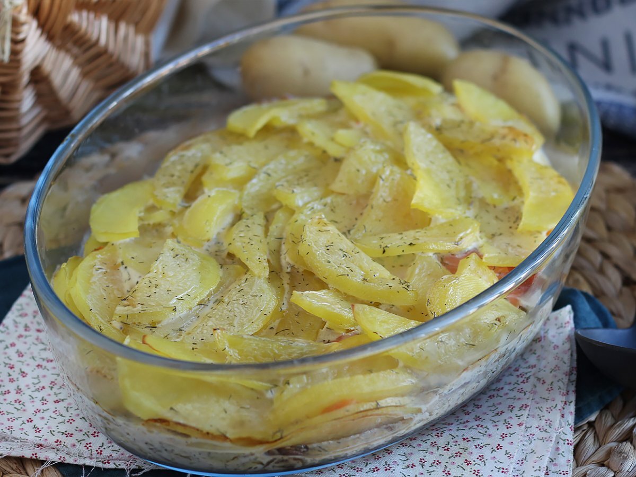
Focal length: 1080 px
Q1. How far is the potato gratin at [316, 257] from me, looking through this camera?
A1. 47.1 centimetres.

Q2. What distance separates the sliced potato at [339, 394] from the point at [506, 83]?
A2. 29.4 centimetres.

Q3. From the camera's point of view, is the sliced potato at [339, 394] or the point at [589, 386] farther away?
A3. The point at [589, 386].

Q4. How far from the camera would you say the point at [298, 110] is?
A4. 59.4 centimetres.

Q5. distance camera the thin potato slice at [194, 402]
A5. 40.9 centimetres.

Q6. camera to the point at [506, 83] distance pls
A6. 63.7 centimetres.

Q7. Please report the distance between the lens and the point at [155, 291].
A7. 46.9 centimetres.

